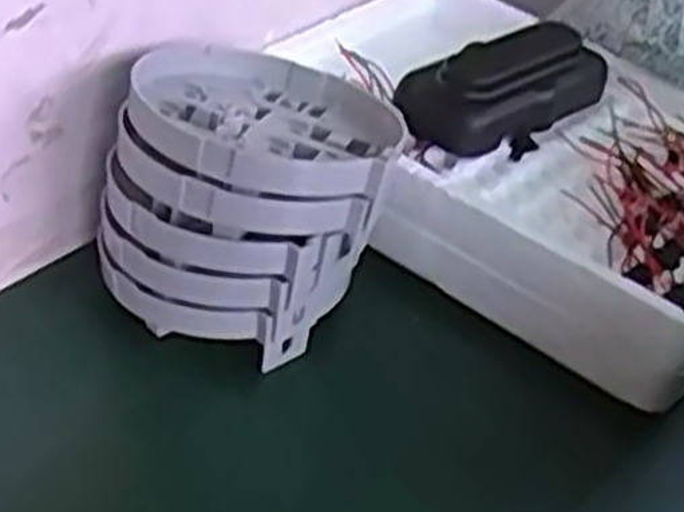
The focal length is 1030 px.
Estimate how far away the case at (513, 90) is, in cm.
46.9
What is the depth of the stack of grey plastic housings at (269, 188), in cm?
42.1
